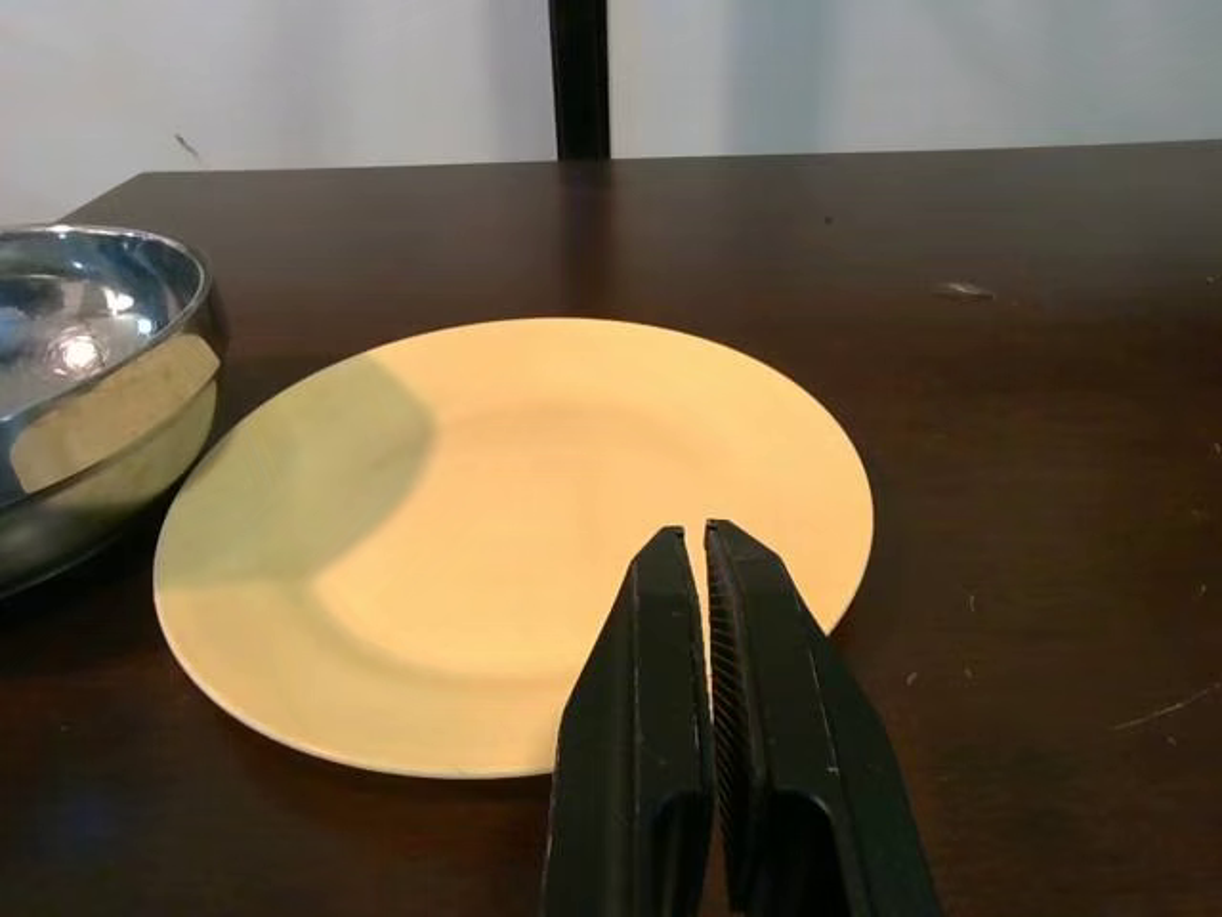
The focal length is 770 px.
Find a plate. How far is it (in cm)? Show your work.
Location: (392, 562)
Edge pixels: (201, 688), (798, 387)
Size in pixels = √((798 − 201)² + (688 − 387)²) = 669 px
Real size ≈ 20.7 cm
Depth = focal length × real size ÷ size in pixels = 770 × 20.7 ÷ 669 = 23.8 cm
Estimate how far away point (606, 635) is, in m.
0.08
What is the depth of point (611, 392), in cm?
29.9
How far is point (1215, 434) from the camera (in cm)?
28.0
